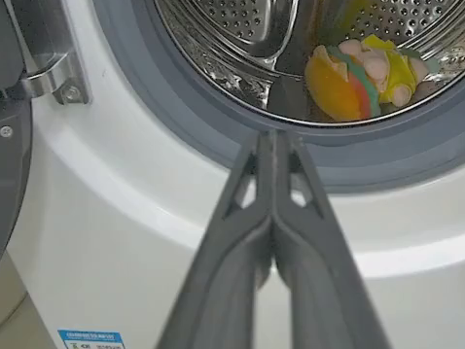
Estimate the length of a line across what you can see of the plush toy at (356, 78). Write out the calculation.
True span ≈ 16.7 cm
Opposite edges: (309, 89), (426, 64)
Span in pixels = sqrt((426 - 309)^2 + (89 - 64)^2) = 120 px
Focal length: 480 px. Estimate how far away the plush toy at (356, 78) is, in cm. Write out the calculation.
Depth = focal length * true span / span in pixels = 480 * 16.7 / 120 = 66.8 cm
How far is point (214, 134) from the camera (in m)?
0.381
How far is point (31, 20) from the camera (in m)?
0.333
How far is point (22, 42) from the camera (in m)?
0.340
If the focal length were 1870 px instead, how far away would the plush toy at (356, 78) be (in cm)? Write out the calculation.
Depth = focal length * true span / span in pixels = 1870 * 16.7 / 120 = 260.2 cm
